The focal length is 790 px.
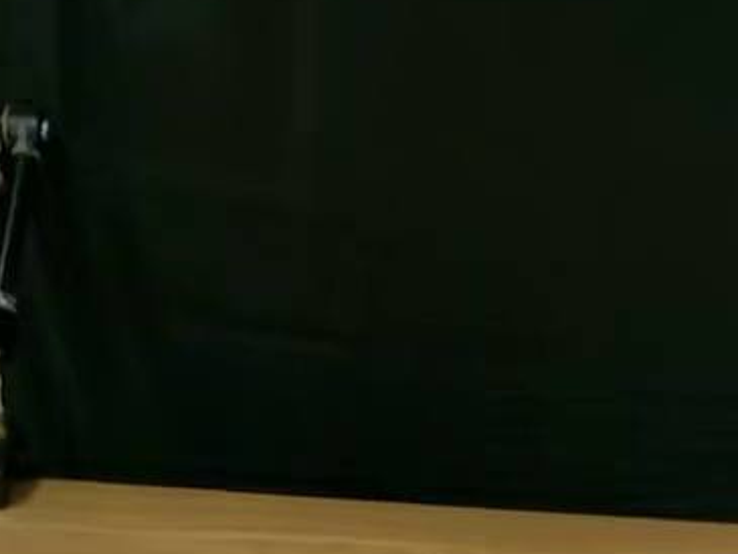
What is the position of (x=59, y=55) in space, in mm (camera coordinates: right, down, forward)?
(-250, -178, 647)

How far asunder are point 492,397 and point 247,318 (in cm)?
24.7

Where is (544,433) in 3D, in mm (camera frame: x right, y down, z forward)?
(175, 156, 775)

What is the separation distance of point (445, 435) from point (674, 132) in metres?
0.34

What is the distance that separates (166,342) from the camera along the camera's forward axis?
0.72 meters

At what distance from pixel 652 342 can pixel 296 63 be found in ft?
1.37

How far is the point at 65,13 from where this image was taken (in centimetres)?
63.8

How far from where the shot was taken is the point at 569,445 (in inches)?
30.72

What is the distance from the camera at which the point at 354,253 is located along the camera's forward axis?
0.71 metres

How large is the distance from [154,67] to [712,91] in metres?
0.47

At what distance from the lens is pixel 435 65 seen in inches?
26.39

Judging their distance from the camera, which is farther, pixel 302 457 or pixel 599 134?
pixel 302 457

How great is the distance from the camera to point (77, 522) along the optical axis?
583mm

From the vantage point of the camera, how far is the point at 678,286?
2.432 feet

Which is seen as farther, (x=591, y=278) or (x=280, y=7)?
(x=591, y=278)

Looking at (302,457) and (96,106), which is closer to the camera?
(96,106)

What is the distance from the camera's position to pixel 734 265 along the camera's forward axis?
0.74 m

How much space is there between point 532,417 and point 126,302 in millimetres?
403

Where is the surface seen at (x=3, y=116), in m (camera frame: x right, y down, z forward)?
(-0.299, -0.131, 0.645)

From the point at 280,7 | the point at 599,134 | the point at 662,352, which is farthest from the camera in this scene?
the point at 662,352

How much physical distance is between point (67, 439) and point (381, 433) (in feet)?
1.00

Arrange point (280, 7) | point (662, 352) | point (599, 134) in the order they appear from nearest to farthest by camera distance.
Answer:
point (280, 7) → point (599, 134) → point (662, 352)

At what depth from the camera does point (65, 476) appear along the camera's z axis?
753mm
